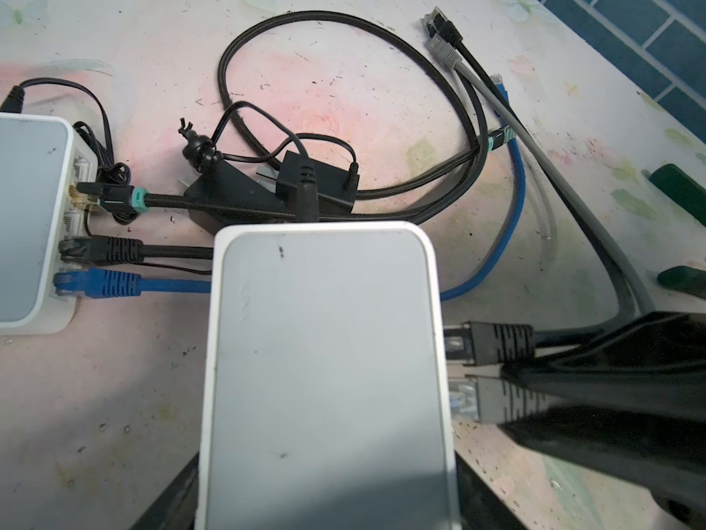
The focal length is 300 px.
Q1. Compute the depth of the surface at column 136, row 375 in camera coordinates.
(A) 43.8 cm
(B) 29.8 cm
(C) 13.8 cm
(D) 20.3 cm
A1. C

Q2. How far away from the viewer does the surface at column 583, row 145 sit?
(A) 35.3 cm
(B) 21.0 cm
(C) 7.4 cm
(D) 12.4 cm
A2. A

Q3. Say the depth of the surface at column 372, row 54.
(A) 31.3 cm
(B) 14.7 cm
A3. A

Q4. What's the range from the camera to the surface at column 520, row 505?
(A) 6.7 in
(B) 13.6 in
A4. A

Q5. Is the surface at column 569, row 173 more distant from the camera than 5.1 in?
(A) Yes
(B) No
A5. A

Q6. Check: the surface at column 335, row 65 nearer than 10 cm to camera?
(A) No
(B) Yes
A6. A

